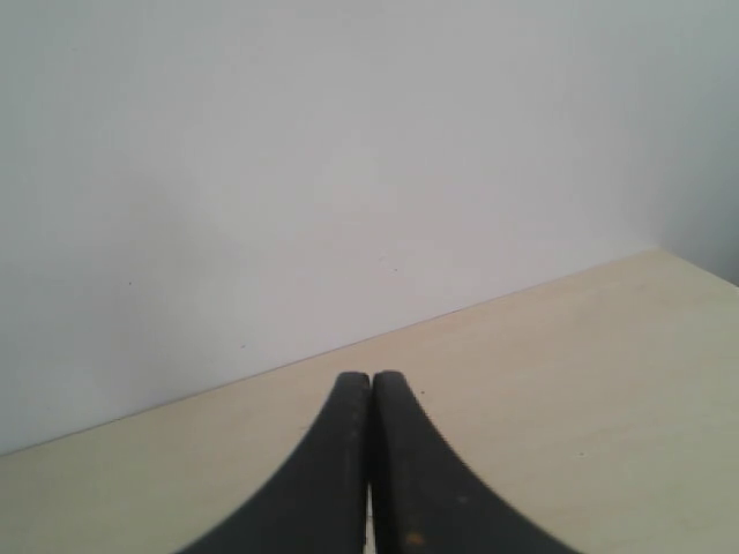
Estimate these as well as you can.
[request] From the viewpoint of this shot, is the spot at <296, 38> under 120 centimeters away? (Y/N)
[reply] Y.
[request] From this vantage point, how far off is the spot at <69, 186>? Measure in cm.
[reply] I'd say 57.1 centimeters.
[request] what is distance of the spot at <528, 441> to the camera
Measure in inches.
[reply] Maybe 20.1 inches.
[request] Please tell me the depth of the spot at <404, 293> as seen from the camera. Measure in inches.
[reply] Roughly 27.9 inches.
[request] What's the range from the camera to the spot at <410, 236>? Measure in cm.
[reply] Roughly 67.5 centimeters from the viewpoint.
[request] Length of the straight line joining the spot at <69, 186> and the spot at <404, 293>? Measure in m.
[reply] It's about 0.387 meters.
